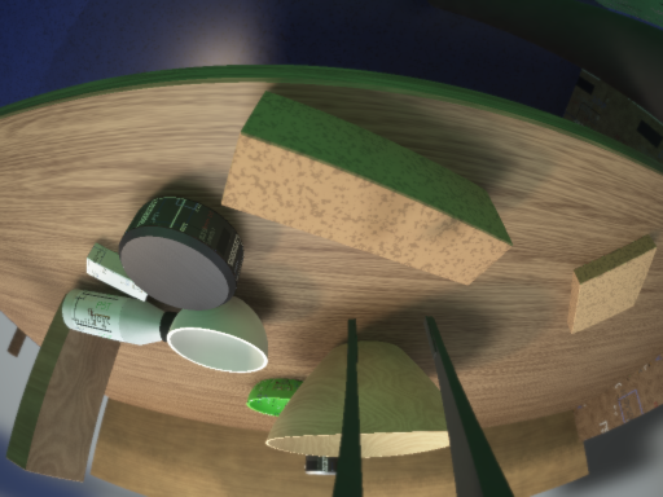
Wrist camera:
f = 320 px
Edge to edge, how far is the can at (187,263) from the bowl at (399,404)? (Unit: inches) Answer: 4 inches
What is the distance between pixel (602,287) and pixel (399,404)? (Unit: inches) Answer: 9 inches
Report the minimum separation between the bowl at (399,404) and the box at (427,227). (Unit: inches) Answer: 5 inches
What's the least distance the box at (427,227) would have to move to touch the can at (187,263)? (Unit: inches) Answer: 2 inches
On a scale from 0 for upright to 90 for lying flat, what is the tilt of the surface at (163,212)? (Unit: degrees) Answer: 0 deg
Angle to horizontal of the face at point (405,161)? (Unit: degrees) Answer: 90 deg
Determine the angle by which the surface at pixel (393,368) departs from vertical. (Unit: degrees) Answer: 32 deg
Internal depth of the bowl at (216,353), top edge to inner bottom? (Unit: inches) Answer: 2 inches
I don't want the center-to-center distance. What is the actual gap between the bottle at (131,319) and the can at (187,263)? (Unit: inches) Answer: 2 inches
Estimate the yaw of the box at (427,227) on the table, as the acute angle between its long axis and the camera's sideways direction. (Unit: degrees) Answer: 24 deg
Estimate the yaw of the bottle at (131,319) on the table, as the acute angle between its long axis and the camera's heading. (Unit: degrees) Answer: 88 deg
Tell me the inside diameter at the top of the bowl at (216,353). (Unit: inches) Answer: 3 inches
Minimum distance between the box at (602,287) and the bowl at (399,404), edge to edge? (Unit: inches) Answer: 6 inches
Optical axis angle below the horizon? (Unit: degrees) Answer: 43 deg
